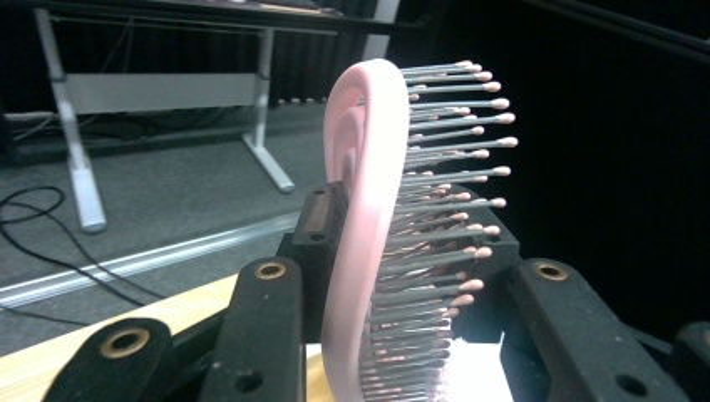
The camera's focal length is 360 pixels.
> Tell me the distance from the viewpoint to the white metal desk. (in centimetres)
130.0 cm
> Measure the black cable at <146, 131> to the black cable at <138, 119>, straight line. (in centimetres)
11.7 cm
